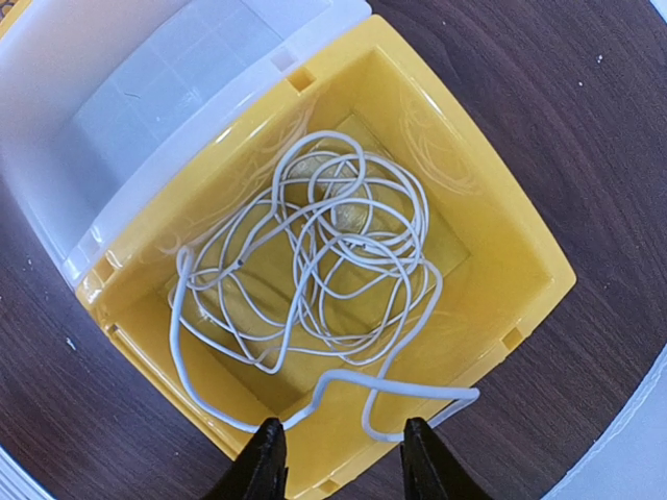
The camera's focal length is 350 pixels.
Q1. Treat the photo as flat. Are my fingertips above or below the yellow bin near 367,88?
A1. The fingertips appear below the yellow bin near 367,88 in the photo.

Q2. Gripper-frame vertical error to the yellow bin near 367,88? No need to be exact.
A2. Move the gripper 0.09 metres up.

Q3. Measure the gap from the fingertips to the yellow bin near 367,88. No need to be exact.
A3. The gap is 0.12 metres.

